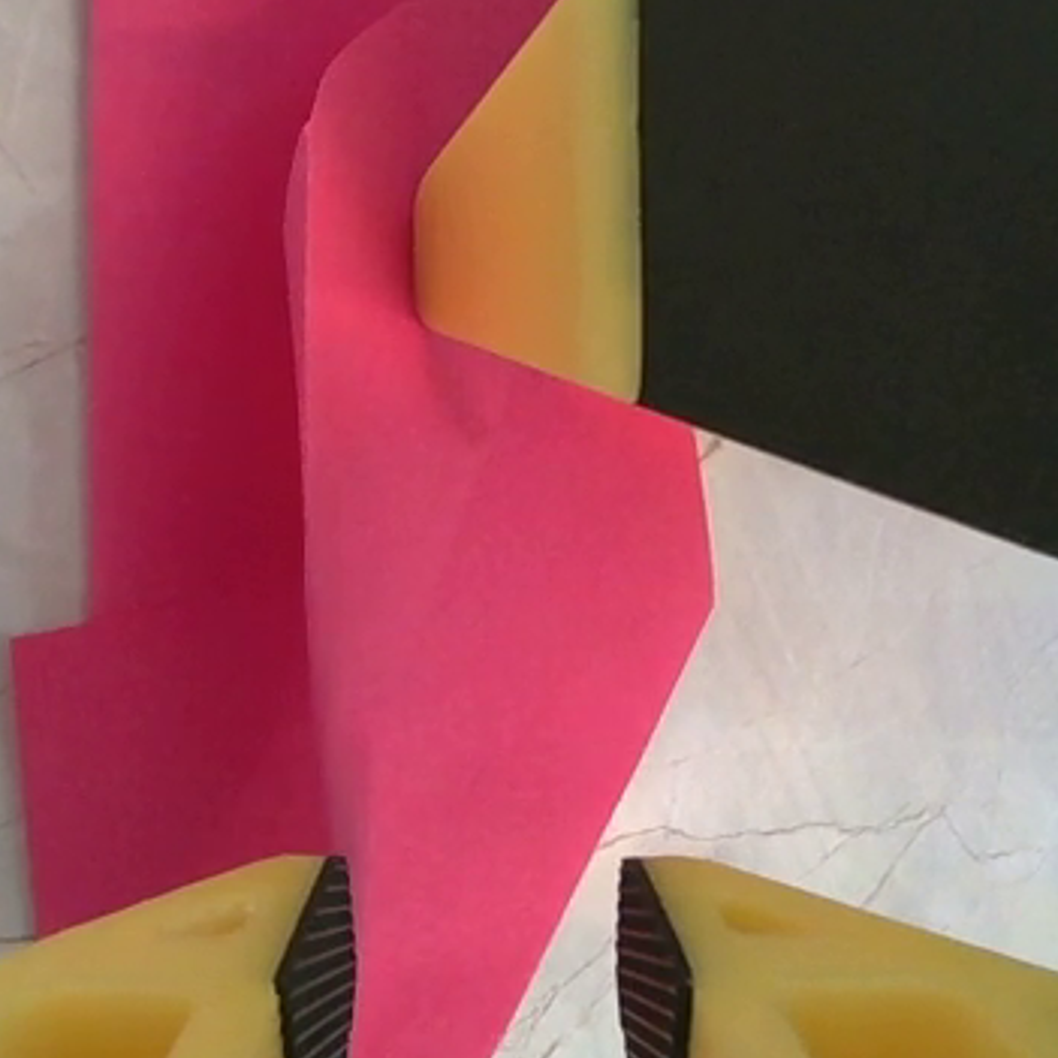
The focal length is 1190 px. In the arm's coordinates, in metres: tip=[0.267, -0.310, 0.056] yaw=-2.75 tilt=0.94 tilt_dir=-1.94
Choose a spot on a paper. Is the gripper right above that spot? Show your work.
Paper: pixel (402, 577)
Spot straight below the gripper: (229, 863)
Error right in the image ≈ 0.018 m
Error up in the image ≈ 0.030 m
Image right, in the arm's axes = (cos(yaw), sin(yaw)) = (cos(-2.75), sin(-2.75)) = (-0.924, -0.382)
Image up, in the arm's axes = (-sin(yaw), cos(yaw)) = (0.382, -0.924)
Move = error right × image right + error up × image up = 0.018 × (-0.924, -0.382) + 0.030 × (0.382, -0.924) = (-0.005, -0.035) m
Target = tip + move = (0.267, -0.310) + (-0.005, -0.035) = (0.262, -0.345) m
Distance to move = √((-0.005)² + (-0.035)²) = 0.035 m
Lined up (within 0.02 m)? 0.035 ≥ 0.02, so no
